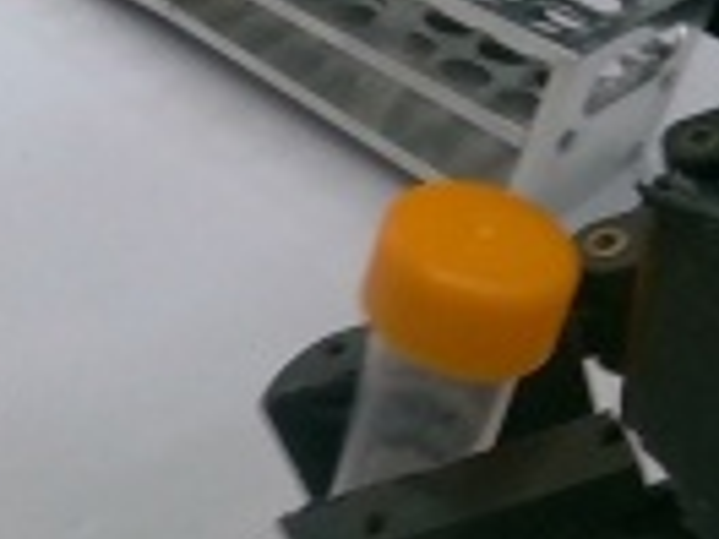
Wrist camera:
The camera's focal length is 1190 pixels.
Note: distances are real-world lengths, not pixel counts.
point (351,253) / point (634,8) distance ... 11.8 cm
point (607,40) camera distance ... 36.8 cm
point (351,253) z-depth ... 38.1 cm
